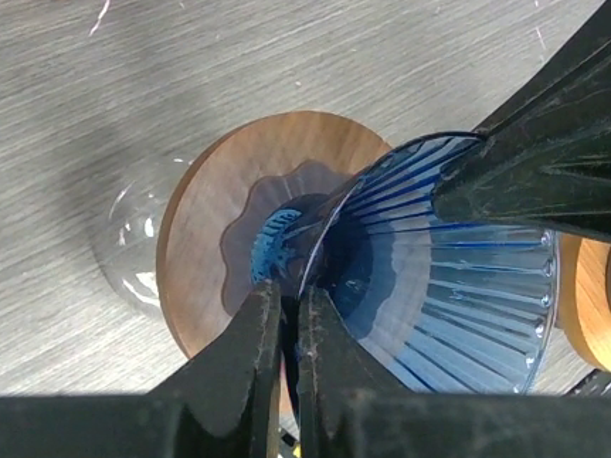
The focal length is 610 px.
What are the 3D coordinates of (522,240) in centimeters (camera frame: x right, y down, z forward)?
(6.4, 0.3, 18.2)

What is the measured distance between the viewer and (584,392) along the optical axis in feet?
1.654

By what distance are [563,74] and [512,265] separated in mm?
65

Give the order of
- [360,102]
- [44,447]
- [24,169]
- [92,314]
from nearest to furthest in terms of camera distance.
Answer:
[44,447]
[24,169]
[92,314]
[360,102]

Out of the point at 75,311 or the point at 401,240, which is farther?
the point at 75,311

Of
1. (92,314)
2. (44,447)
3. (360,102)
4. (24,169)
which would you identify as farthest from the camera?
(360,102)

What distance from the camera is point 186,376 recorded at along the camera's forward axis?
8.9 centimetres

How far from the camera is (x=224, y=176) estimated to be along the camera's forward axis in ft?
0.608

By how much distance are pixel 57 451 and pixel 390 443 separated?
17 mm

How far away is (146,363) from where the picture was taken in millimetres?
326

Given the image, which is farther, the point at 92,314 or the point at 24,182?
the point at 92,314

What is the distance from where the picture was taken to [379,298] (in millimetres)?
203

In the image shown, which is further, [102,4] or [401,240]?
[102,4]

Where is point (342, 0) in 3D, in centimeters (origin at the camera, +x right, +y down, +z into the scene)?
(2.2, -13.7, 36.7)

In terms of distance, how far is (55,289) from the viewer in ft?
0.989

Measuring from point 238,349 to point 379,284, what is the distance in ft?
0.362

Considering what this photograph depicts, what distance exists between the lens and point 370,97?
382mm

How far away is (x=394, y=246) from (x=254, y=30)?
0.192 meters

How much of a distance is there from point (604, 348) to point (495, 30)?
241 millimetres

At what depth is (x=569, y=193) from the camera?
15.5 cm

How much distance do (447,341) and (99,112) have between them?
20.7 centimetres

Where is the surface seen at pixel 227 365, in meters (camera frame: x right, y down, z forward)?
(-0.012, 0.020, 0.092)

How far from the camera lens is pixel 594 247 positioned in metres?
0.275
